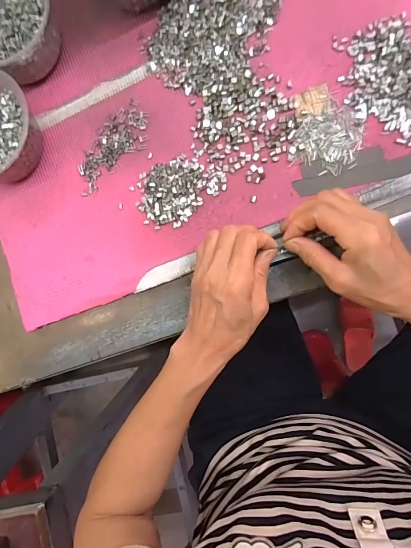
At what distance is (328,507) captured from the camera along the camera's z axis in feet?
0.86

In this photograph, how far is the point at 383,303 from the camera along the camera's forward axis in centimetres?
28.1

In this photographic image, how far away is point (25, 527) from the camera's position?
404mm

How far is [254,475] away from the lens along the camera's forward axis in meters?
0.36

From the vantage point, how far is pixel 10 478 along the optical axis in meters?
0.92

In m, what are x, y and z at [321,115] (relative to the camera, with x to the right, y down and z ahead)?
(0.117, -0.161, 0.363)

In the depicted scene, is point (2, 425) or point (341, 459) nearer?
point (341, 459)

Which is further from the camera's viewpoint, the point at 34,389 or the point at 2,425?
the point at 34,389

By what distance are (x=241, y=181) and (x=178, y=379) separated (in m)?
0.22

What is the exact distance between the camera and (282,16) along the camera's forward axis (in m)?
0.38

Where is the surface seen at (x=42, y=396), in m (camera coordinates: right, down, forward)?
(-0.480, 0.361, 0.925)

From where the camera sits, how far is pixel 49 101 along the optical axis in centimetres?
40.1

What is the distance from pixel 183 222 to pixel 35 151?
0.19m

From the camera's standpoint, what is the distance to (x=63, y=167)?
0.39 metres

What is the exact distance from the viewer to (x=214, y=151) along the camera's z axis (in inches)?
14.62

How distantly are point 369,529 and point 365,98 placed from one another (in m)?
0.38

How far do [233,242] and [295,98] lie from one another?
180mm

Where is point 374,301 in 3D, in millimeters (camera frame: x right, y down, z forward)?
(138, 24, 283)

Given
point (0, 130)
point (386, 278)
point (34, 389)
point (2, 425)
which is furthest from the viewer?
point (34, 389)

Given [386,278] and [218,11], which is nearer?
[386,278]

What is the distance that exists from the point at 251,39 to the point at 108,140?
0.608 ft

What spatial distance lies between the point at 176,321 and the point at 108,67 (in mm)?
303

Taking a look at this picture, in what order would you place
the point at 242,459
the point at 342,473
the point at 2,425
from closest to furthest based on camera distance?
the point at 342,473
the point at 242,459
the point at 2,425
